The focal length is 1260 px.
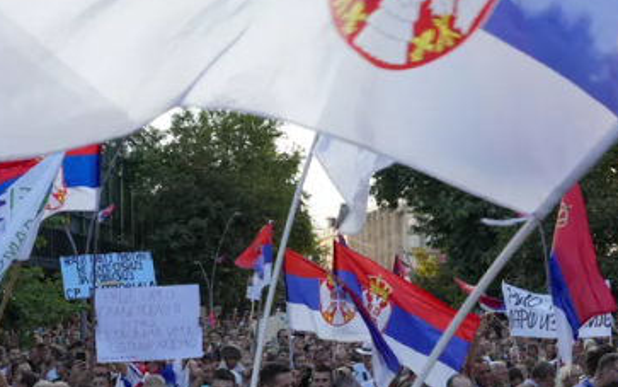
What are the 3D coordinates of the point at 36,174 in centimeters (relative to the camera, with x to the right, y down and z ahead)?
(-259, -17, 1243)

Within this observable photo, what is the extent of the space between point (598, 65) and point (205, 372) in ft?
37.1

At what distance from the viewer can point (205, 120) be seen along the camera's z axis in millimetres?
70531

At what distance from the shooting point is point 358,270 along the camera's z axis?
11.2 metres

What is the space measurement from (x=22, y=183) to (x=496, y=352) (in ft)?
37.2

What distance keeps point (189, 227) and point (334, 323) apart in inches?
2068

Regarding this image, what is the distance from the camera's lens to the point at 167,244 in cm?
6594

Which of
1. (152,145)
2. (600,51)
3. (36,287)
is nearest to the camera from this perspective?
(600,51)

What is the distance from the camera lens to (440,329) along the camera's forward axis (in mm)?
10234

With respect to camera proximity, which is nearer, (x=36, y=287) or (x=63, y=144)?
(x=63, y=144)

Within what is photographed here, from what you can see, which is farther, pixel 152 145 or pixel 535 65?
pixel 152 145

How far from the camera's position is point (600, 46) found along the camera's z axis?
3.76 m

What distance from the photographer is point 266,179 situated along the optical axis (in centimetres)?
6834

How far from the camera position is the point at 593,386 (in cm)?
1129

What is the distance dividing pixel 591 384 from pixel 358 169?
4.60 m

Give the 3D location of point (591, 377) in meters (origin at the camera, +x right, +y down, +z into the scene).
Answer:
(2.86, 1.87, 12.60)

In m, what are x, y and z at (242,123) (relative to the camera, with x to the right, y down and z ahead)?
(-3.60, -3.81, 70.14)

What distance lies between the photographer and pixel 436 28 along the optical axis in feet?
12.8

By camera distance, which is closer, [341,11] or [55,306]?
[341,11]

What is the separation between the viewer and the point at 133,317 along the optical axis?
12.3 m

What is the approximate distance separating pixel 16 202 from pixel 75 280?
27.4 ft

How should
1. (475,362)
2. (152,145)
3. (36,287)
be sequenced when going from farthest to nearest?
1. (152,145)
2. (36,287)
3. (475,362)

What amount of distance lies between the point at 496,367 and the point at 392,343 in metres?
3.71
